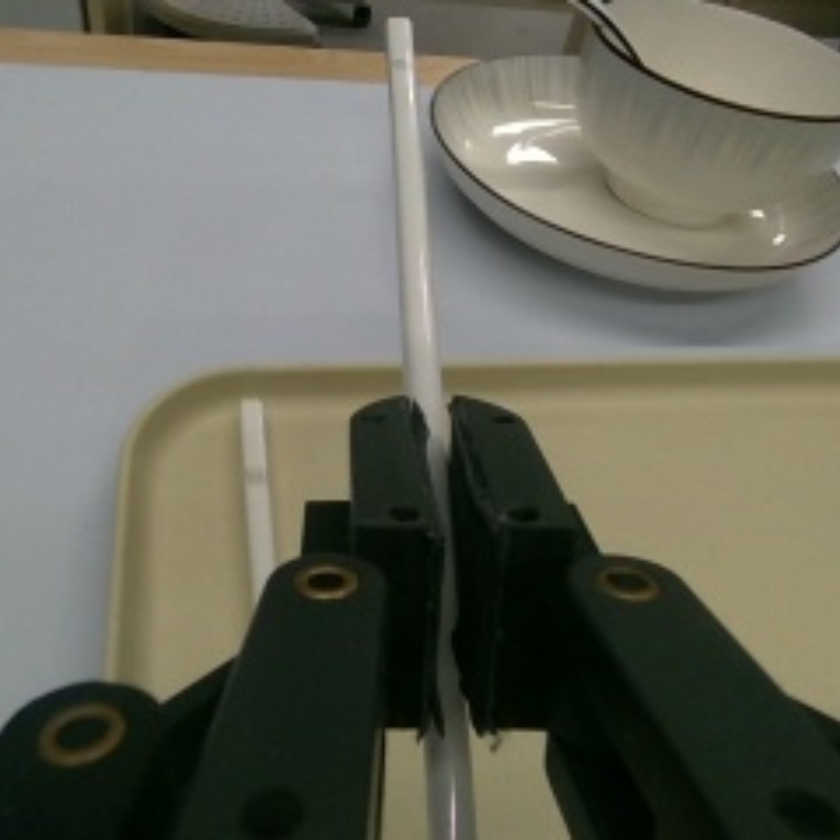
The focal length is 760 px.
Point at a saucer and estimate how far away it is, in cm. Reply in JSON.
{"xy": [505, 120], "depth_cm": 36.1}
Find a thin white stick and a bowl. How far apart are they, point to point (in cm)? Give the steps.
Thin white stick: at (449, 757), depth ~ 8.7 cm
Bowl: at (722, 120), depth ~ 26.1 cm
Difference in the image plane ~ 18.4 cm
Depth difference = 26.1 - 8.7 = 17.4 cm
Distance = sqrt(difference in the image plane**2 + depth difference**2) = sqrt(18.4**2 + 17.4**2) = 25.3 cm
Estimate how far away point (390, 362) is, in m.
0.233
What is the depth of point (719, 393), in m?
0.256
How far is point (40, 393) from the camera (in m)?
0.229
